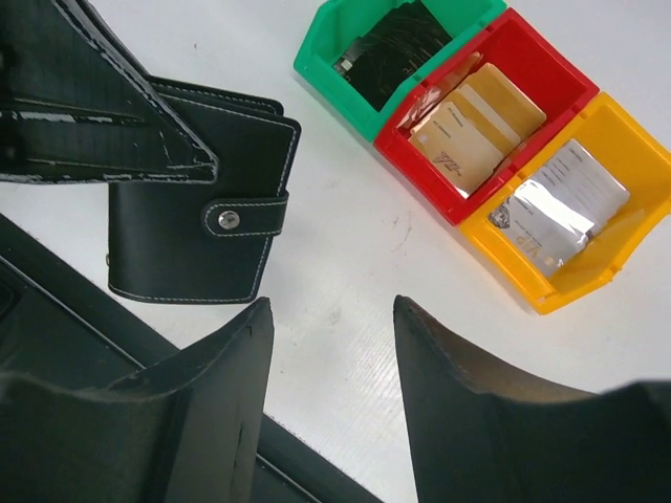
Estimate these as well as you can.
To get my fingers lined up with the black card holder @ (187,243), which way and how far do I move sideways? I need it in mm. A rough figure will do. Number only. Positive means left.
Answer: 71
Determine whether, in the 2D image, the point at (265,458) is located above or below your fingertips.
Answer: below
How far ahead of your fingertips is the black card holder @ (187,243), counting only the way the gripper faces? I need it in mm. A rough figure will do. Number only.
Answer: 49
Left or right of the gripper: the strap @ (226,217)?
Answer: left
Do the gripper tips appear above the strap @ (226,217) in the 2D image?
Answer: no
